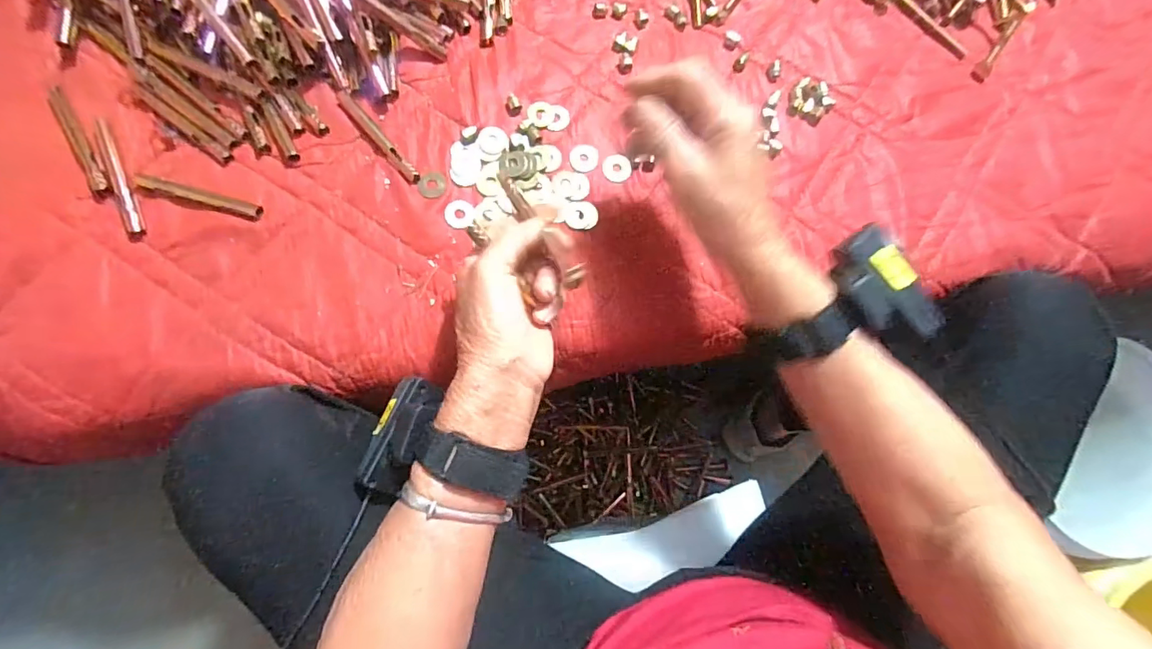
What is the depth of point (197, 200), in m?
0.350
